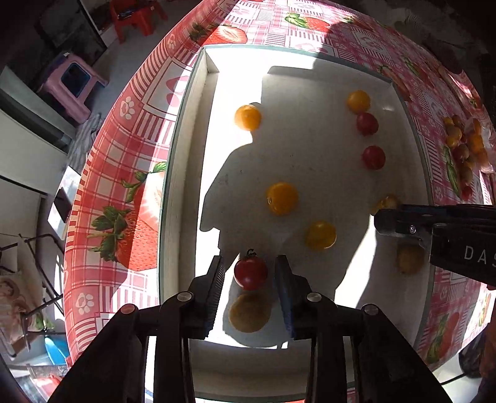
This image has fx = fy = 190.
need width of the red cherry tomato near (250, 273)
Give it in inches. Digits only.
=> 0.9
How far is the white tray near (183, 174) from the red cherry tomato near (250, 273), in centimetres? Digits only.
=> 8.5
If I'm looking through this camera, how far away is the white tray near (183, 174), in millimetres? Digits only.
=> 134
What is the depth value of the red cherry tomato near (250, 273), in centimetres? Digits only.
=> 11.2
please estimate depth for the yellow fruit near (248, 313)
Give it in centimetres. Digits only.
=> 10.4
